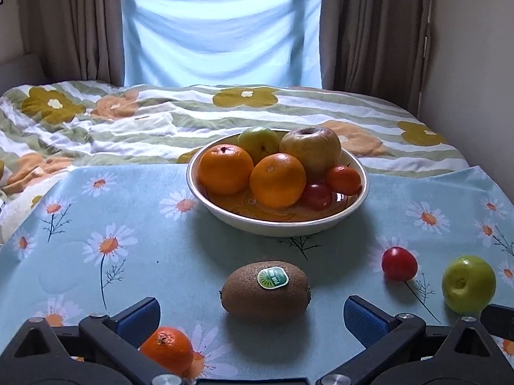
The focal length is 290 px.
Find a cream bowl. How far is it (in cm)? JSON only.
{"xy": [272, 229], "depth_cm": 25.1}
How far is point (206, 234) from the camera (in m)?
0.29
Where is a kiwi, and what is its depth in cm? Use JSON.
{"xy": [244, 296], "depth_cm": 19.9}
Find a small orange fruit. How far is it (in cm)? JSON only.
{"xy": [278, 178], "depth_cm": 27.2}
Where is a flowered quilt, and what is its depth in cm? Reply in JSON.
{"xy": [39, 133], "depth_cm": 85.2}
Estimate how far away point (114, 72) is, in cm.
134.6
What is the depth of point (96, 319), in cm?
9.2
